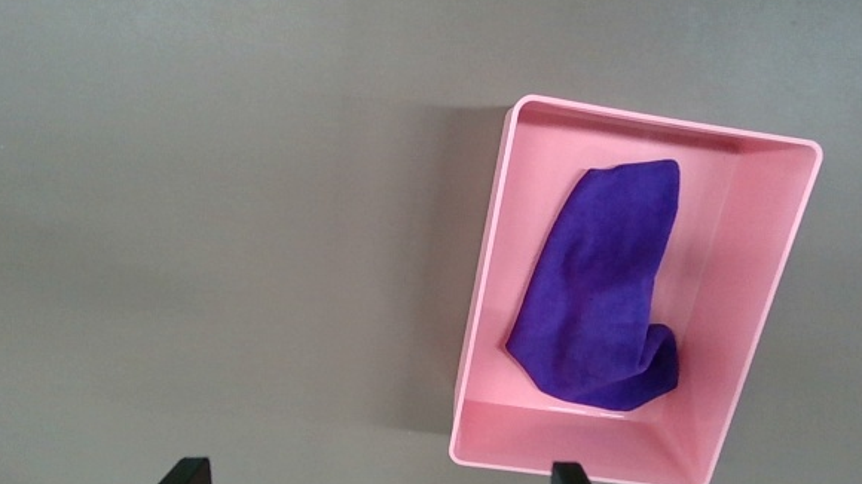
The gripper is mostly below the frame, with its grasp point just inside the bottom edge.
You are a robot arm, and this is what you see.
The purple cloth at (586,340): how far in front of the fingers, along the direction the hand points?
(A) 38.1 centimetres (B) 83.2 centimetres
(A) 38.1 centimetres
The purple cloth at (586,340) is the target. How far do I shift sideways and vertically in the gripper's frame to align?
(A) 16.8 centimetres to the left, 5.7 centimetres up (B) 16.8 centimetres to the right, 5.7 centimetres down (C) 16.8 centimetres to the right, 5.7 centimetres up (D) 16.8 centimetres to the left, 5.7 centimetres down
(B) 16.8 centimetres to the right, 5.7 centimetres down
